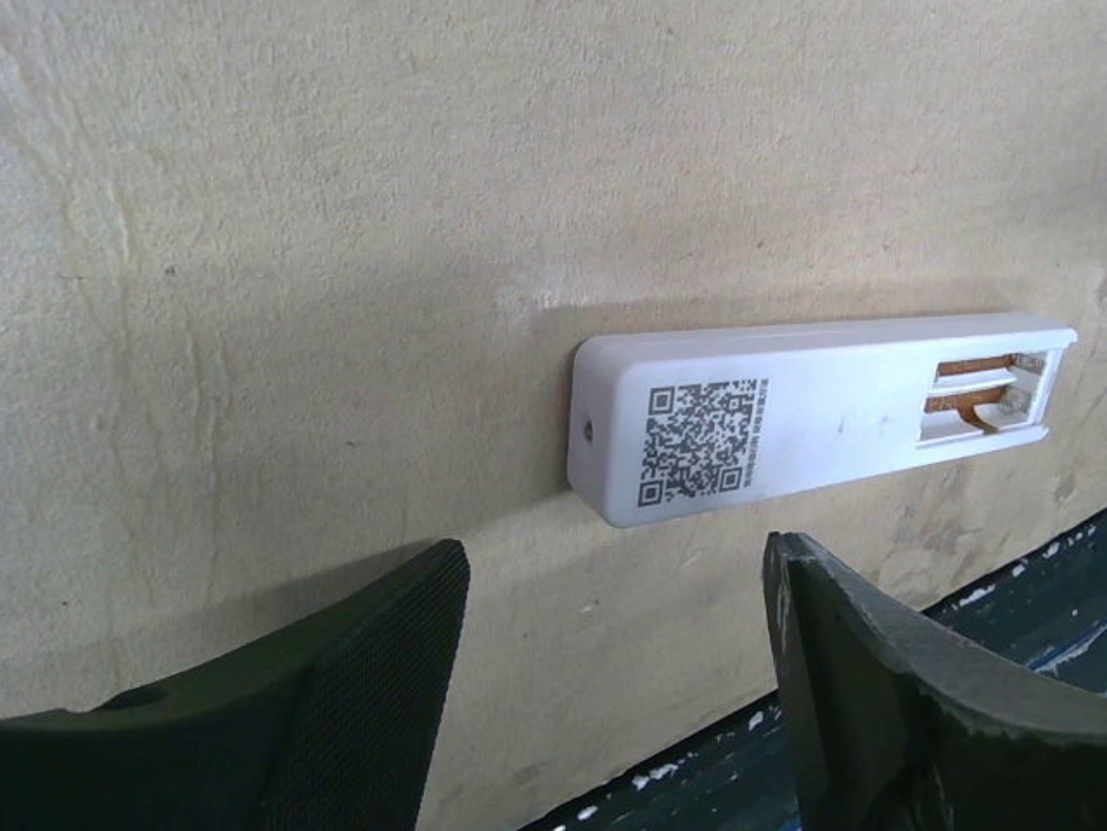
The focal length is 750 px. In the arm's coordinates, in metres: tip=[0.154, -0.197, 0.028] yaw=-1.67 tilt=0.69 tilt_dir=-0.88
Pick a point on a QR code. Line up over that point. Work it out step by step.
QR code: at (704, 440)
Going straight down, the gripper lands at: (618, 538)
Offset right in the image ≈ 0.018 m
Offset up in the image ≈ 0.019 m
Image right, in the arm's axes = (cos(yaw), sin(yaw)) = (cos(-1.67), sin(-1.67)) = (-0.099, -0.995)
Image up, in the arm's axes = (-sin(yaw), cos(yaw)) = (0.995, -0.099)
Move = offset right × image right + offset up × image up = 0.018 × (-0.099, -0.995) + 0.019 × (0.995, -0.099) = (0.017, -0.020) m
Goal = tip + move = (0.154, -0.197) + (0.017, -0.020) = (0.171, -0.217) m
Length of the move = √(0.017² + (-0.020)²) = 0.026 m
Lined up before the move (within 0.02 m)? 0.026 ≥ 0.02, so no
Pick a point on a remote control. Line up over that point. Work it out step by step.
Remote control: at (820, 412)
Going straight down, the gripper lands at: (618, 538)
Offset right in the image ≈ 0.048 m
Offset up in the image ≈ 0.019 m
Image right, in the arm's axes = (cos(yaw), sin(yaw)) = (cos(-1.67), sin(-1.67)) = (-0.099, -0.995)
Image up, in the arm's axes = (-sin(yaw), cos(yaw)) = (0.995, -0.099)
Move = offset right × image right + offset up × image up = 0.048 × (-0.099, -0.995) + 0.019 × (0.995, -0.099) = (0.014, -0.050) m
Goal = tip + move = (0.154, -0.197) + (0.014, -0.050) = (0.168, -0.247) m
Length of the move = √(0.014² + (-0.050)²) = 0.052 m
Lined up before the move (within 0.02 m)? 0.052 ≥ 0.02, so no
